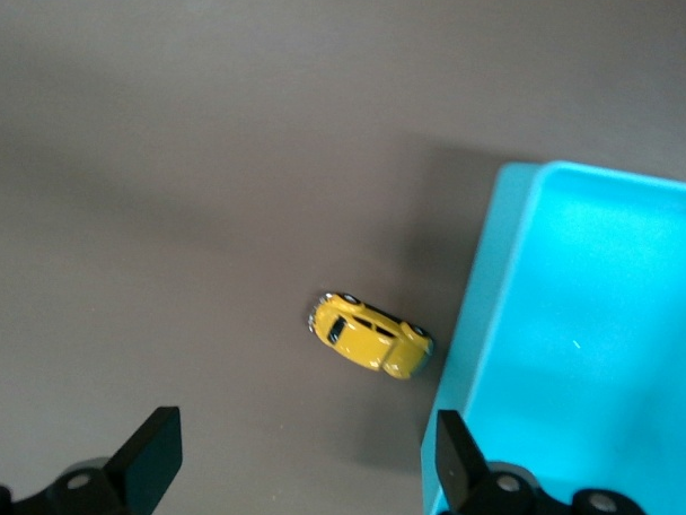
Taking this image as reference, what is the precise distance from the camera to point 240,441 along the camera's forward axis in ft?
1.472

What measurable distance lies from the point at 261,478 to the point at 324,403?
119mm

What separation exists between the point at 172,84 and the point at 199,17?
5.4cm

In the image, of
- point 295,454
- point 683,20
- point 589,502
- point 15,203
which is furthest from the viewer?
point 295,454

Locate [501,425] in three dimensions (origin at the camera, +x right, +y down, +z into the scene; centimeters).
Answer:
(15.6, 16.5, 42.6)

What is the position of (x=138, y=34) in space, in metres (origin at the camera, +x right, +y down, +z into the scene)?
(-0.157, -0.172, 0.333)

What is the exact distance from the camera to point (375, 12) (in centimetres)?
32.2

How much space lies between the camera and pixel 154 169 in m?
0.365

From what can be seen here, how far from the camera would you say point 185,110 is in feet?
1.145

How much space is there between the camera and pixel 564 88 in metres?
0.332

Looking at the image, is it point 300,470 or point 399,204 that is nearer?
point 399,204

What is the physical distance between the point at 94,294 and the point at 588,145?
1.467 feet

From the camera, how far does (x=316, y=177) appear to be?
36.2 cm

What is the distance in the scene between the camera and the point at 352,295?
0.394 meters

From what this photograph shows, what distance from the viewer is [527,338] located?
0.397 metres

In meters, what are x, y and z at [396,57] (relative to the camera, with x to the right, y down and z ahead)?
(0.041, -0.152, 0.331)

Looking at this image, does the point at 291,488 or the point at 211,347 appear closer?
the point at 211,347

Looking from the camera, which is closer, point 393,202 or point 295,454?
point 393,202

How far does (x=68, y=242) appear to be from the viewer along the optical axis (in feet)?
1.274

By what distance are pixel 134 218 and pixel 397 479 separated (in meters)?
0.366

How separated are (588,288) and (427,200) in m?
0.163

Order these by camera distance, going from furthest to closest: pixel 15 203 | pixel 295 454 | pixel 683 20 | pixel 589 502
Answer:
pixel 295 454 > pixel 15 203 > pixel 683 20 > pixel 589 502

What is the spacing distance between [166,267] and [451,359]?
26.9 cm
